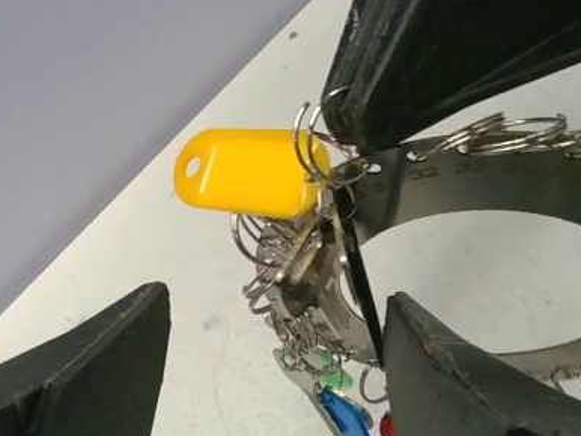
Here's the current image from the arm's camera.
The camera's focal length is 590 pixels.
farther of the point at column 506, row 385 and the point at column 325, row 280:
the point at column 325, row 280
the point at column 170, row 414 z-depth:
55.1 cm
range to the point at column 39, row 295:
71.5 cm
farther item, the point at column 220, row 367 vs the point at column 280, row 116:
the point at column 280, row 116
straight-line distance the point at column 220, row 367 to the point at column 506, row 385:
49.8 cm
depth reading for the point at column 352, row 81:
14.4 cm
3D distance between the point at column 352, row 81 and the point at column 170, row 414:
47.9 cm
